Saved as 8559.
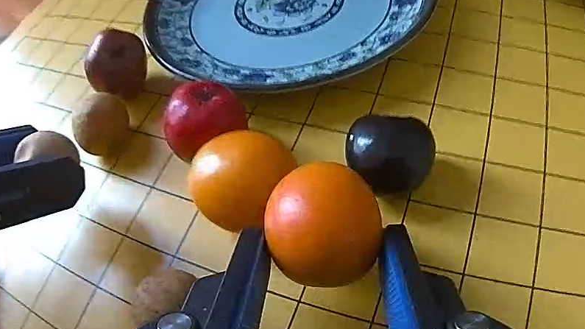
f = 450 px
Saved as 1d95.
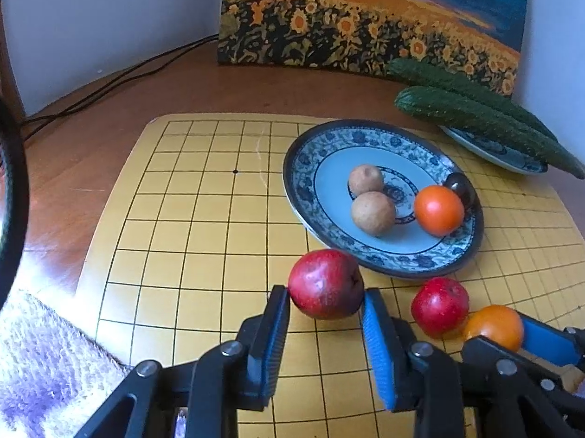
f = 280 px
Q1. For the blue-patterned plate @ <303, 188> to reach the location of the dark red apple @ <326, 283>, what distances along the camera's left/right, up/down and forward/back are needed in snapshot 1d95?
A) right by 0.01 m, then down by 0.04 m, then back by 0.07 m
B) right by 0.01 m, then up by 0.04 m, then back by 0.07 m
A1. A

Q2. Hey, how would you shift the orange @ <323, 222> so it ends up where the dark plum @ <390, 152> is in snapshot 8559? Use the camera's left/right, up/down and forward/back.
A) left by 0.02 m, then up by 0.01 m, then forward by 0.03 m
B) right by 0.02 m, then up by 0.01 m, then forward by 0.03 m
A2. B

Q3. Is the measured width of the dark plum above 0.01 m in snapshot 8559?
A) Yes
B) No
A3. A

